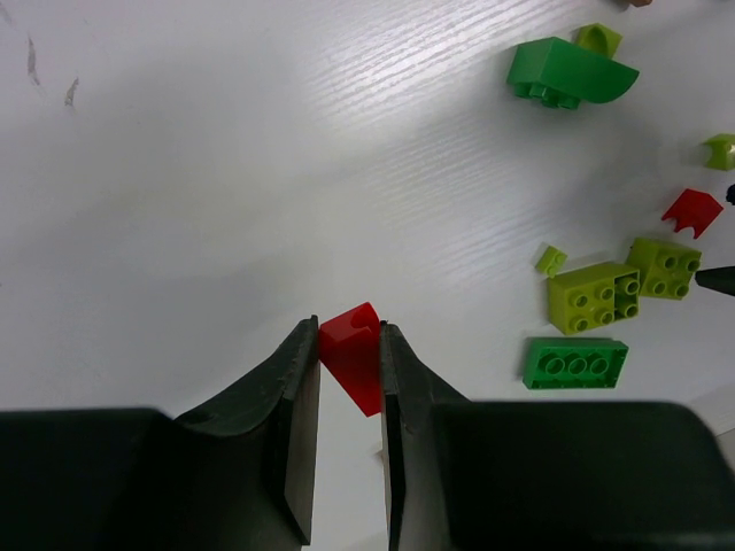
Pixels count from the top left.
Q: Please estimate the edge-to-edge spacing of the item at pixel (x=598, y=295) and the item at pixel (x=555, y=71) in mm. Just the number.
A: 95
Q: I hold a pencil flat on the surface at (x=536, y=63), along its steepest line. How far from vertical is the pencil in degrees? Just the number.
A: 4
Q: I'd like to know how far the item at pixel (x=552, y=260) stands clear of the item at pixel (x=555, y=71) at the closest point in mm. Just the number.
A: 78
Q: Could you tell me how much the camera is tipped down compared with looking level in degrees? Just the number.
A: 67
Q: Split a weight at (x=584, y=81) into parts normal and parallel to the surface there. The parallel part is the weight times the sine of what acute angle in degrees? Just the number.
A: 2
